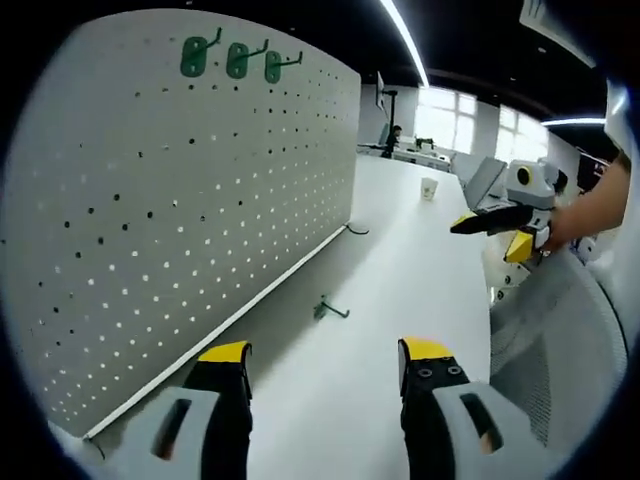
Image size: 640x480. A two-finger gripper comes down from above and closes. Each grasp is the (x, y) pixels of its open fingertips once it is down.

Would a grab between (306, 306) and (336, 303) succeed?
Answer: Yes

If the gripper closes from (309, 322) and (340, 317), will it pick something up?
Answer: No

